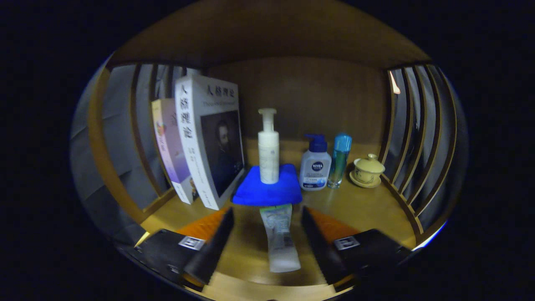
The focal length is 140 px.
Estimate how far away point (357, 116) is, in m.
0.287
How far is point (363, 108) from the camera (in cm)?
27.5
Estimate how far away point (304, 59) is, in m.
0.253
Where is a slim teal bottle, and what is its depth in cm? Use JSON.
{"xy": [342, 140], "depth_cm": 23.4}
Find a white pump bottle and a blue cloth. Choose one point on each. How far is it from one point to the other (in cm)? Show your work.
White pump bottle: pixel (268, 136), depth ≈ 25.7 cm
Blue cloth: pixel (257, 193), depth ≈ 25.1 cm
Difference across the image ≈ 12.7 cm
Depth difference = 25.7 − 25.1 = 0.6 cm
Total distance = √(difference across the image² + depth difference²) = √(12.7² + 0.6²) = 12.7 cm
